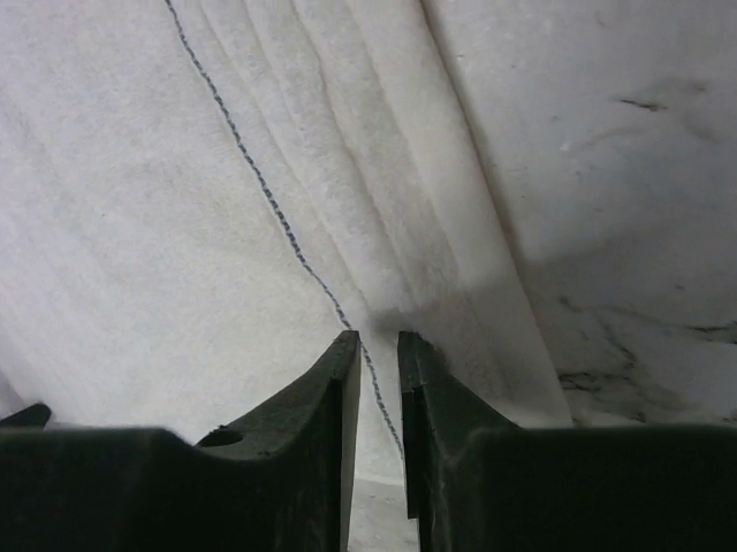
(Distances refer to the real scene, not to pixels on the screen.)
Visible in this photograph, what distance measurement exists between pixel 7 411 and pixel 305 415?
74.6 cm

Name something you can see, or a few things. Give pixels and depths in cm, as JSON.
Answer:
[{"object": "flat white towel", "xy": [143, 207], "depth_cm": 20.8}]

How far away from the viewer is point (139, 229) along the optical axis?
21.8 cm

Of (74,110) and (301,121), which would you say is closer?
(301,121)

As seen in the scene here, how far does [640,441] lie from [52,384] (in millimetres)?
499

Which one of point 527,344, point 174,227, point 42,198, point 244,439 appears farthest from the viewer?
point 42,198

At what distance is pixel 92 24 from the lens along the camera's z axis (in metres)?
0.172

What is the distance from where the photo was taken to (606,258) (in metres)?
0.104

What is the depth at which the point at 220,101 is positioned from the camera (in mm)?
152

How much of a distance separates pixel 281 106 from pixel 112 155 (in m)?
0.100

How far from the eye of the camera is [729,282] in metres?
0.091

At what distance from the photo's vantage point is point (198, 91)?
0.510 ft

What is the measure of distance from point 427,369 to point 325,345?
0.255 feet

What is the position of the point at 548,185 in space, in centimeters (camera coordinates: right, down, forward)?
(3.9, -1.9, 10.4)

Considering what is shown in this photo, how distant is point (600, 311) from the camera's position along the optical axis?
111 millimetres

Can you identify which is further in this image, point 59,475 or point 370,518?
point 370,518

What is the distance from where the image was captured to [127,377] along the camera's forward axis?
32.0cm

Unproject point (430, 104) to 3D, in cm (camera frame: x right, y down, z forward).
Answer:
(1.4, -3.9, 11.1)
